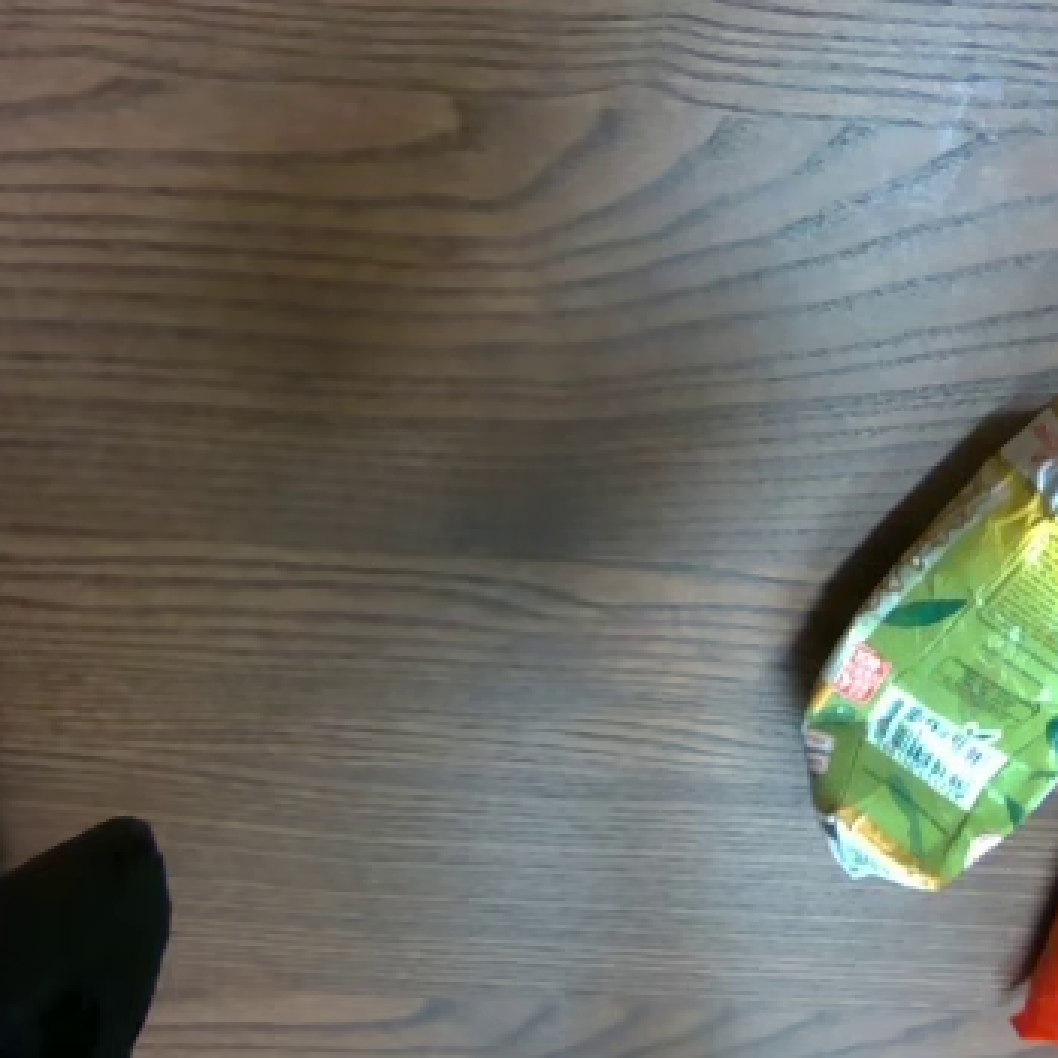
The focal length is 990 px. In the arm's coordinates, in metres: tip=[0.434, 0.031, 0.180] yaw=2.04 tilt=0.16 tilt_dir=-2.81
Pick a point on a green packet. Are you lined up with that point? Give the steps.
Green packet: at (1008, 627)
Going straight down, the gripper lands at: (650, 450)
Gap right in the image ≈ 0.089 m
Gap up in the image ≈ -0.034 m
Image right, in the arm's axes = (cos(yaw), sin(yaw)) = (cos(2.04), sin(2.04)) = (-0.452, 0.892)
Image up, in the arm's axes = (-sin(yaw), cos(yaw)) = (-0.892, -0.452)
Move = gap right × image right + gap up × image up = 0.089 × (-0.452, 0.892) + (-0.034) × (-0.892, -0.452) = (-0.010, 0.095) m
New position = tip + move = (0.434, 0.031) + (-0.010, 0.095) = (0.424, 0.126) m
Length of the move = √((-0.010)² + 0.095²) = 0.096 m
Lined up (within 0.02 m)? 0.096 ≥ 0.02, so no
